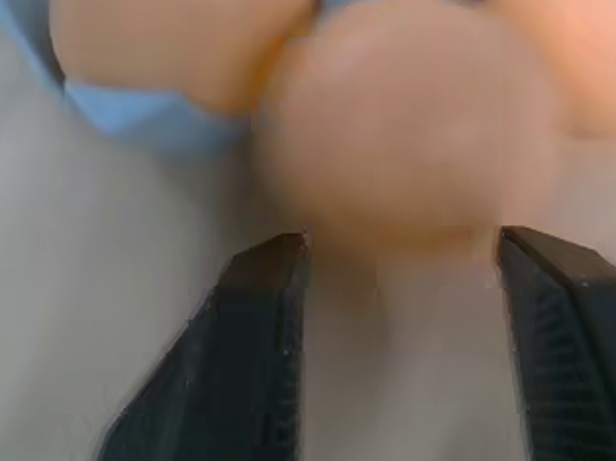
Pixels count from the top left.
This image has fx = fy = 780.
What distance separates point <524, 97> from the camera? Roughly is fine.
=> 4 inches
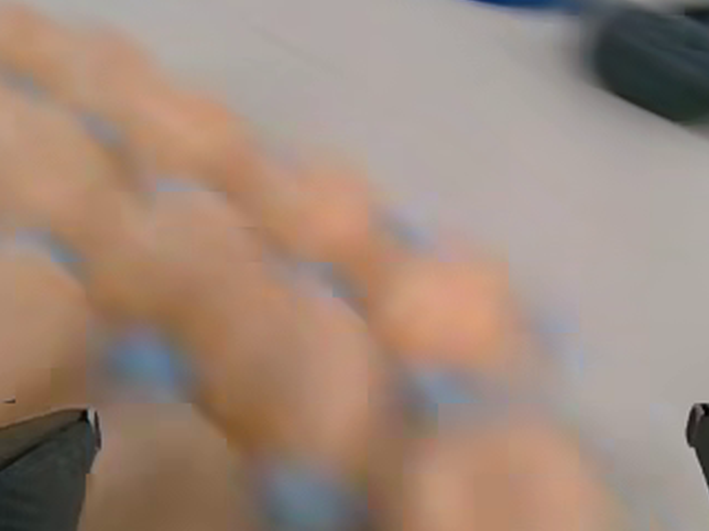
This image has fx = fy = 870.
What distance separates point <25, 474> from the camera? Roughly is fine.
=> 3 inches
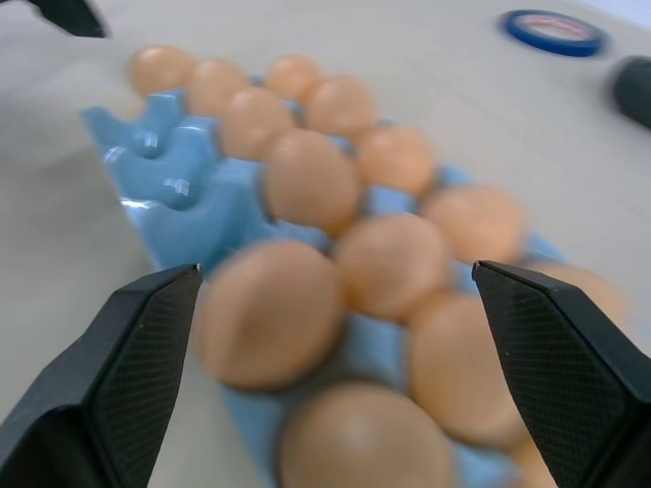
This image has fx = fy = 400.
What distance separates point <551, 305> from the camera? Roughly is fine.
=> 3 inches
